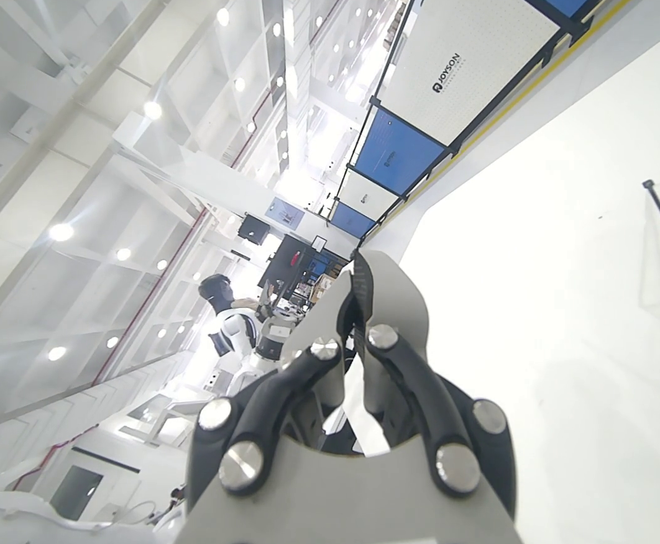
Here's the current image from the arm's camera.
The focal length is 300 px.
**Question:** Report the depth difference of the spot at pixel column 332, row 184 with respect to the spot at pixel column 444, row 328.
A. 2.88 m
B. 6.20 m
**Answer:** B. 6.20 m

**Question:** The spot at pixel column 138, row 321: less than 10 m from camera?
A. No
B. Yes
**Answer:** B. Yes

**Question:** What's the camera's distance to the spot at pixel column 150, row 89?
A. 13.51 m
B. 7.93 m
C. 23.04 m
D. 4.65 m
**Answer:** D. 4.65 m

